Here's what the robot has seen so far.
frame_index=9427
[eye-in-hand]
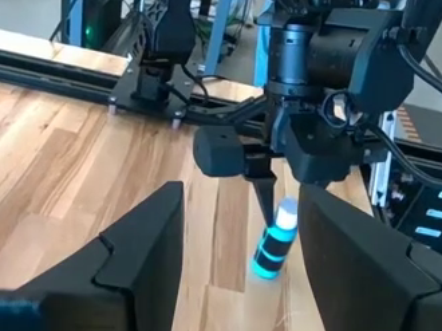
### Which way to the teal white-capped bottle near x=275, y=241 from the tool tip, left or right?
For the teal white-capped bottle near x=275, y=241, it's right.

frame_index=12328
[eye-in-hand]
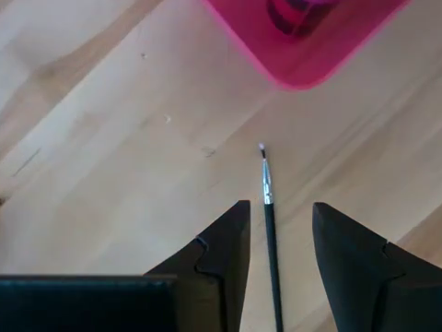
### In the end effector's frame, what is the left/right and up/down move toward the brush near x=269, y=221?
Needs 0.1 cm to the left and 4.9 cm down to point at the brush near x=269, y=221.

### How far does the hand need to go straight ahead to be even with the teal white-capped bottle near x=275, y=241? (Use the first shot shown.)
Roughly 29.8 cm ahead of the tips.

